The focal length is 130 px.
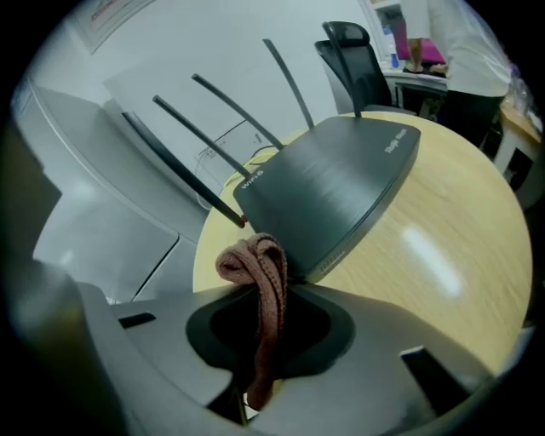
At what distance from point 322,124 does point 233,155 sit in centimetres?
46.2

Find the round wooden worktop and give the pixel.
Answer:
(443, 255)

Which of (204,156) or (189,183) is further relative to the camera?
(204,156)

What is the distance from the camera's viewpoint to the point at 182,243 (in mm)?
379

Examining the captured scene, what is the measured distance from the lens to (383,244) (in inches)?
3.68

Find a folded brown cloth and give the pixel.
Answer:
[255,260]

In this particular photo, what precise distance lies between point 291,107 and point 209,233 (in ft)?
2.170

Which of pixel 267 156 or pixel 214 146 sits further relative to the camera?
pixel 267 156

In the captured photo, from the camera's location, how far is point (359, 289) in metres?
0.086

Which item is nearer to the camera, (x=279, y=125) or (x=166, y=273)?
(x=166, y=273)

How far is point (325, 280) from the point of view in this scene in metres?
0.102

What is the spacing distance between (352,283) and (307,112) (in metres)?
0.276

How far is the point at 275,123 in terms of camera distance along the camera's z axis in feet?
1.754

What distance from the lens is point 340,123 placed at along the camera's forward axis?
176 mm

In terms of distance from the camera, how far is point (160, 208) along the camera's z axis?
1.253ft

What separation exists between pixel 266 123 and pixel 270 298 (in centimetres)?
65.5

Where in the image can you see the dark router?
(332,183)

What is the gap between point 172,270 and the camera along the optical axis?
389mm

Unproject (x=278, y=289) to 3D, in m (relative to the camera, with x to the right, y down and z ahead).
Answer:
(0.004, 0.053, 0.085)

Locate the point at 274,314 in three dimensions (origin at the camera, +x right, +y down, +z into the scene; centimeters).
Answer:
(0.1, 7.4, 8.1)
